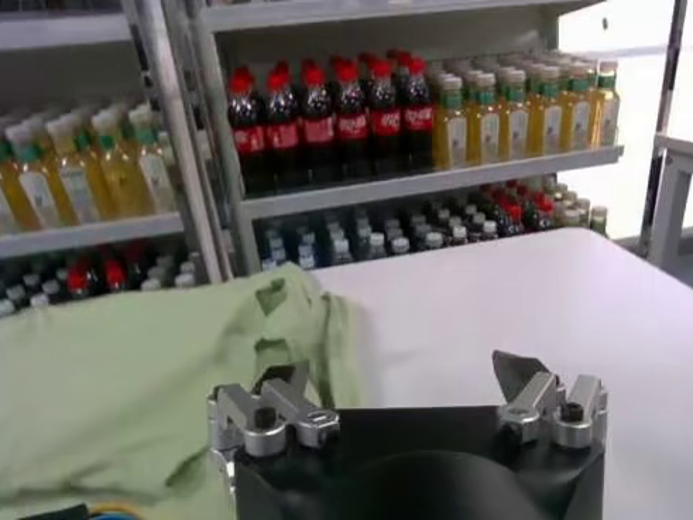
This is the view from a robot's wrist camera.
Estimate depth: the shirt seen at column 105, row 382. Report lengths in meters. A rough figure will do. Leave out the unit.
0.36

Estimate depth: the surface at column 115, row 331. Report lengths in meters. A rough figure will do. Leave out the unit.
0.42

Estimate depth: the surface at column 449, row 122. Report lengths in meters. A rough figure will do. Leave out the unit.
0.98

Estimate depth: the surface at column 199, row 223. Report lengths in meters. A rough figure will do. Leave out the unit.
0.88

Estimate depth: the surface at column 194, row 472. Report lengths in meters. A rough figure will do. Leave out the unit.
0.27

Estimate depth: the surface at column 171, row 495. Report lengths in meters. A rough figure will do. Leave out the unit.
0.26

